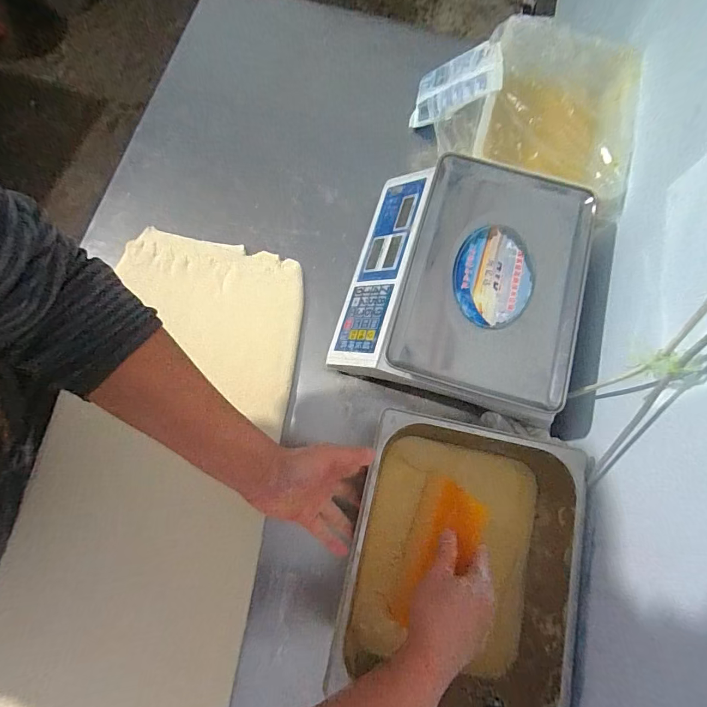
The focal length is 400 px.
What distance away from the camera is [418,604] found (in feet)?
1.28

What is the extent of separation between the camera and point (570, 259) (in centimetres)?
55.2

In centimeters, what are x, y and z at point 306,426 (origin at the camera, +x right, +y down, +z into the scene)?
(-6.8, 10.8, 59.4)

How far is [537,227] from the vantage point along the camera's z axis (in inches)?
22.17

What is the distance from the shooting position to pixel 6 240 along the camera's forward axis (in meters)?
0.28

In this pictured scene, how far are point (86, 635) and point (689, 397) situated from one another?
2.674 ft

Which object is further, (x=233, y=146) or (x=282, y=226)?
(x=233, y=146)

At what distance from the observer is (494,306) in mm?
541

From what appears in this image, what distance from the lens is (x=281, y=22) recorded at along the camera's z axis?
2.687ft

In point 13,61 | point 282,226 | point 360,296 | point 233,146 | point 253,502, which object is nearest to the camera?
point 253,502

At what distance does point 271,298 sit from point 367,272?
0.513 ft

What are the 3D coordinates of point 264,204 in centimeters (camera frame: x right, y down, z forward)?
(-15.5, -26.2, 71.7)

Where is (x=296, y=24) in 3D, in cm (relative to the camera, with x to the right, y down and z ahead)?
(-11.4, -66.2, 82.3)

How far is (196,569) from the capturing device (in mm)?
668

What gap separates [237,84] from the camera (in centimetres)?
82.5

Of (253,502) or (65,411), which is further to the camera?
(65,411)

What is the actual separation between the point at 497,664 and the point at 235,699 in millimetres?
336

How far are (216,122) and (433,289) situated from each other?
0.56m

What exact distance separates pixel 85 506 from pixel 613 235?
96.1 cm

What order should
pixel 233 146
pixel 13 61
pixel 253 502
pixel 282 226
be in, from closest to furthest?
1. pixel 253 502
2. pixel 282 226
3. pixel 233 146
4. pixel 13 61

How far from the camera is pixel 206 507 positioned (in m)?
0.71

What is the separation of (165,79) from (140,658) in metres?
1.00
